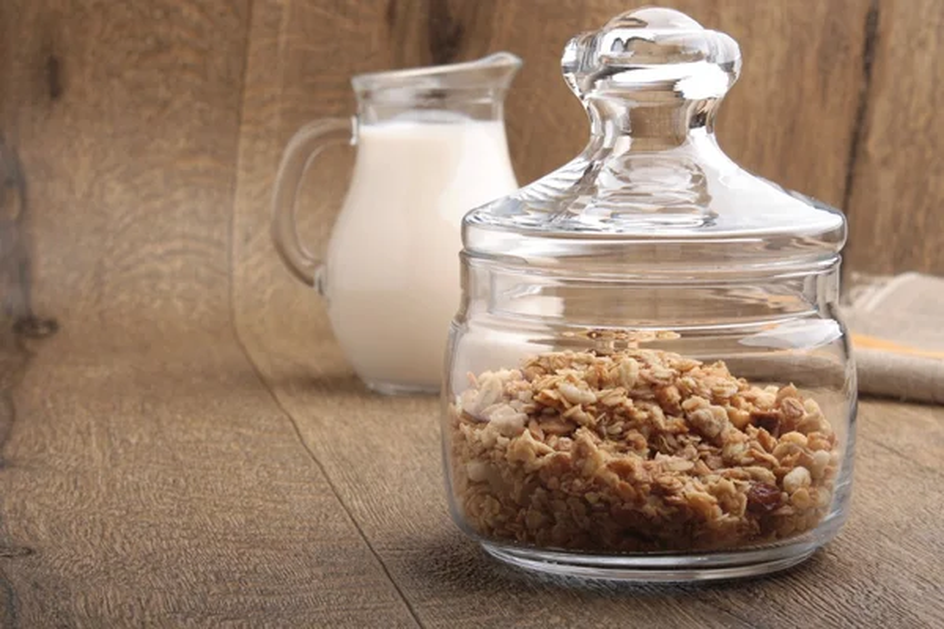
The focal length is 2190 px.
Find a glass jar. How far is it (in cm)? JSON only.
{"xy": [650, 338], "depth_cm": 58.6}
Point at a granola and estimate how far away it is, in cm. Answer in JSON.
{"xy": [637, 455], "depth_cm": 56.5}
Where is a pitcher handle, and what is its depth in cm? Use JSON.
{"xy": [290, 192], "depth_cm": 87.3}
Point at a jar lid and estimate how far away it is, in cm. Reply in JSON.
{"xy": [655, 169], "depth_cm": 59.4}
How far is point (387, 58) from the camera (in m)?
1.033
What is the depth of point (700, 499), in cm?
55.9
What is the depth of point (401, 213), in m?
0.822
